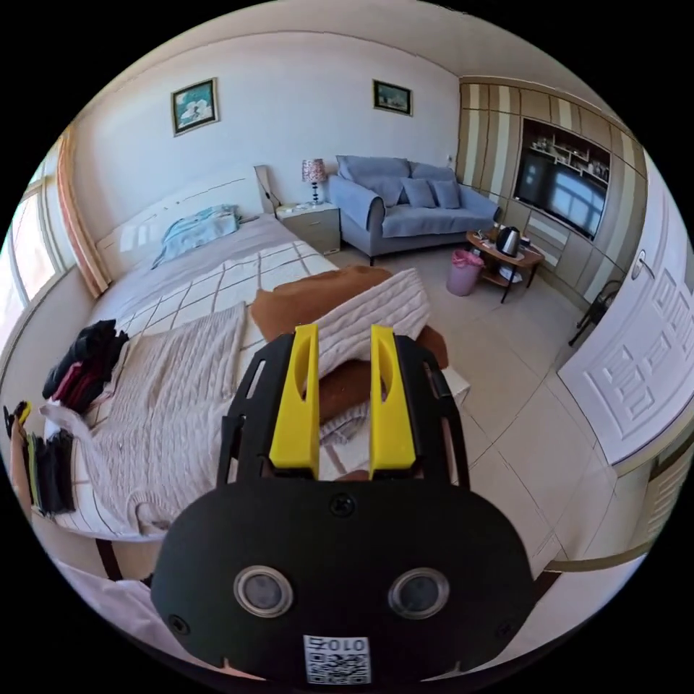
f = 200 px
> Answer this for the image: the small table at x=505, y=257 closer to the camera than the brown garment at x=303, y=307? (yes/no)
no
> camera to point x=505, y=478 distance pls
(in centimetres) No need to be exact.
71 cm
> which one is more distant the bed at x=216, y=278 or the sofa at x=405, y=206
the sofa
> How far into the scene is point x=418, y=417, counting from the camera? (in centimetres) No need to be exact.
7 cm
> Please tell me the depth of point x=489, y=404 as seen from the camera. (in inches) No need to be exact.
38 in
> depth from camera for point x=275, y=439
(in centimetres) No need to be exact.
6 cm
